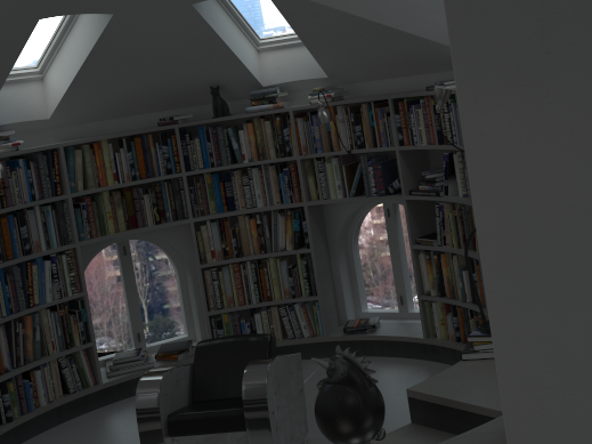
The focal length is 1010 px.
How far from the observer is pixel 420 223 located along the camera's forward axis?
25.4 ft

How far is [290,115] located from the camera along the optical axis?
26.6 feet

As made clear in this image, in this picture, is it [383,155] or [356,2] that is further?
[383,155]

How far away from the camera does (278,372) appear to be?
20.5 ft

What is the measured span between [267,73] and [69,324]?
2485 mm

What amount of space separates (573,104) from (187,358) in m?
5.75

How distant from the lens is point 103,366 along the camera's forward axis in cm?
867

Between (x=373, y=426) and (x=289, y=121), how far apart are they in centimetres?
397

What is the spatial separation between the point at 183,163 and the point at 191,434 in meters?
2.69

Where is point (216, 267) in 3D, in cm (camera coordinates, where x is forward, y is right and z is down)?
(841, -64, 36)

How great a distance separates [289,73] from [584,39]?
527 centimetres

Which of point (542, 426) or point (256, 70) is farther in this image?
point (256, 70)

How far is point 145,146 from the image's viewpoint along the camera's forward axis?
8.21m

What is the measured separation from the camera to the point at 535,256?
10.8ft

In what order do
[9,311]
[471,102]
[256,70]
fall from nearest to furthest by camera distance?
[471,102] → [9,311] → [256,70]

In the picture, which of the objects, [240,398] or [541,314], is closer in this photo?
[541,314]

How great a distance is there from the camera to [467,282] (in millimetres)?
7263

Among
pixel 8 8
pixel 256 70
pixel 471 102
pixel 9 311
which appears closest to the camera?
pixel 471 102

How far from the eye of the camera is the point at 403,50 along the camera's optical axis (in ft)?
24.1

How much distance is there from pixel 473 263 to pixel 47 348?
3252 mm

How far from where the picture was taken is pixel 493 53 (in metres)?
3.22

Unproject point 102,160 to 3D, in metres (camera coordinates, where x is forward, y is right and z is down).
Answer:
(8.10, -1.51, -0.49)

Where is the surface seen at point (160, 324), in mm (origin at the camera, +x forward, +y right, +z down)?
(26012, -3328, 2508)
